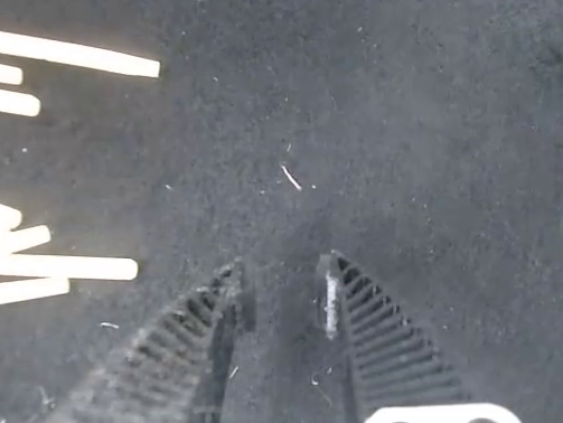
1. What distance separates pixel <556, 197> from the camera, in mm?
154 mm
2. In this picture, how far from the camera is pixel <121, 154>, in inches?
5.7 in
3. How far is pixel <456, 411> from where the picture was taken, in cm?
8.0 cm
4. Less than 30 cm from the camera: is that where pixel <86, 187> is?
Yes
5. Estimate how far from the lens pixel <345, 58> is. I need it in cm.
15.1 cm
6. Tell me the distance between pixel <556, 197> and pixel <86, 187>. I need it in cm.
13.9 cm
